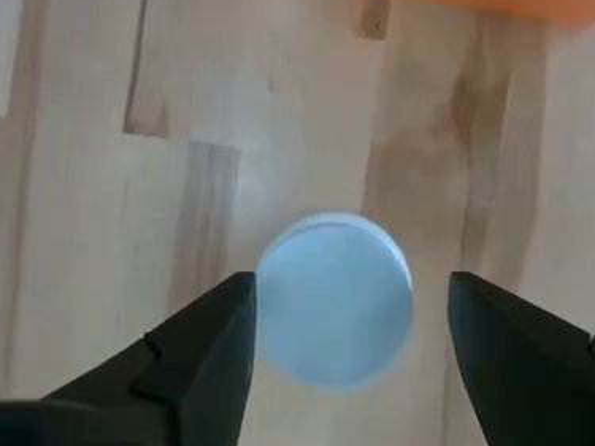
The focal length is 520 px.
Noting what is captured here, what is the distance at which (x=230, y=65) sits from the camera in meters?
0.187

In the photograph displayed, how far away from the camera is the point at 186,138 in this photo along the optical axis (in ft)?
0.620

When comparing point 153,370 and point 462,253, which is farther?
point 462,253

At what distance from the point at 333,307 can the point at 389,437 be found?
0.099 meters

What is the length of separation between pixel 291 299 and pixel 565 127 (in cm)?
12.6

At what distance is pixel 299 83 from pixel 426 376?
11.5cm

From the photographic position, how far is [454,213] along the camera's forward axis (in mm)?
182

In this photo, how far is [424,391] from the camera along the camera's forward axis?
185 millimetres

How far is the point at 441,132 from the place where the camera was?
18.1cm

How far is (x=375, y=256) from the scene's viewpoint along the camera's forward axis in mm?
111

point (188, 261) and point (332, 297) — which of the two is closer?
point (332, 297)

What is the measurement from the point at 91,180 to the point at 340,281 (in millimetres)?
121

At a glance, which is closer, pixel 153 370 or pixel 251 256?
pixel 153 370

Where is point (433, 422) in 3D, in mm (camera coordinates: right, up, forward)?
(50, -72, 186)

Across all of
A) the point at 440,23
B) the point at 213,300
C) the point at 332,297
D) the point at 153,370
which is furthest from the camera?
the point at 440,23

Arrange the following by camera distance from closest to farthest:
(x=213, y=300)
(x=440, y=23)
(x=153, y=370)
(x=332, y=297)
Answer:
(x=153, y=370), (x=213, y=300), (x=332, y=297), (x=440, y=23)

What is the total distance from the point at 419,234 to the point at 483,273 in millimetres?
27

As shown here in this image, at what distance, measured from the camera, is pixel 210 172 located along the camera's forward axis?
18.9 centimetres

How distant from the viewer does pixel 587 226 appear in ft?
0.585

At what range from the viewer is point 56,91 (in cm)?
19.2

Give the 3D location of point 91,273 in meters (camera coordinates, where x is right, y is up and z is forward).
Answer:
(-0.076, -0.019, 0.193)

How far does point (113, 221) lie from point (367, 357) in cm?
11.9

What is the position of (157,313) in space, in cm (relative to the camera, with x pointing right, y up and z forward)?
(-5.1, -3.3, 19.3)
